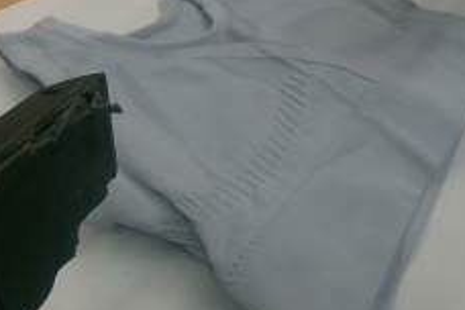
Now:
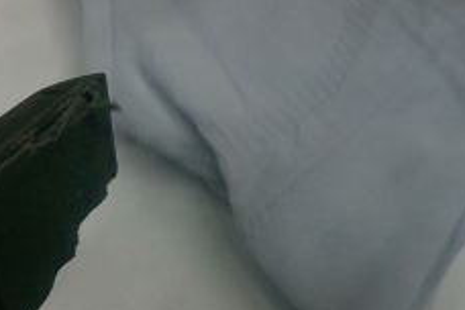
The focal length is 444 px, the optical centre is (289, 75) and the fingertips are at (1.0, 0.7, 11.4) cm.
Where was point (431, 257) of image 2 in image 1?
[382, 274]
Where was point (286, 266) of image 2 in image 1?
[262, 301]
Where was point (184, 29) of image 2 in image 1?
[151, 126]
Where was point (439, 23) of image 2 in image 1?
[358, 82]
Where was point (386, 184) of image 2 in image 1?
[335, 221]
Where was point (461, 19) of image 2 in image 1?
[377, 75]
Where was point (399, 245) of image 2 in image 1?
[354, 268]
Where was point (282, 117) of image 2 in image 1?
[242, 182]
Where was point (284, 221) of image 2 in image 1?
[255, 265]
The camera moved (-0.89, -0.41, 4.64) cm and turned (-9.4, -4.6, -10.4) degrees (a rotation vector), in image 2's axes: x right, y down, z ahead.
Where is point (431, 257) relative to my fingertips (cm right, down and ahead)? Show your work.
Match in image 1: (382, 274)
Lens distortion: small
Without the rotation = (382, 274) rotated by (9.4, 4.6, 10.4) degrees = (383, 210)
Parallax in x = 383 - 431 = -48 px
Pixels from centre = 383 - 289 = 94 px
Depth = (focal length × move right - pixels from centre × move ahead) / parallax = (444 × (-0.89) - 94 × 4.64) / (-48) = (-395.16 - 436.16) / (-48) = -831.32 / (-48) = 17.3 cm
Right of the camera = (x - centre x) × depth / focal length = (431 - 289) × 17.3 / 444 = 5.5 cm
Down from the camera = (y - centre y) × depth / focal length = (257 - 75) × 17.3 / 444 = 7.1 cm
From the fingertips = (right, down, depth) - fingertips = (5.5, 7.1, 17.3) - (1.0, 0.7, 11.4) = (4.5, 6.4, 5.9) cm
Is that point where the fingertips would close? no
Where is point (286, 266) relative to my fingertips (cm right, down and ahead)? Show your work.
Match in image 1: (262, 301)
Lens distortion: small
Without the rotation = (262, 301) rotated by (9.4, 4.6, 10.4) degrees = (267, 210)
Parallax in y = 210 - 266 = -56 px
Pixels from centre = 210 - 75 = 135 px
Depth = (focal length × move down - pixels from centre × move ahead) / parallax = (444 × (-0.41) - 135 × 4.64) / (-56) = (-182.04 - 626.4) / (-56) = -808.44 / (-56) = 14.4 cm
Right of the camera = (x - centre x) × depth / focal length = (286 - 289) × 14.4 / 444 = -0.1 cm
Down from the camera = (y - centre y) × depth / focal length = (266 - 75) × 14.4 / 444 = 6.2 cm
From the fingertips = (right, down, depth) - fingertips = (-0.1, 6.2, 14.4) - (1.0, 0.7, 11.4) = (-1.1, 5.5, 3.0) cm
Is that point where the fingertips would close? no
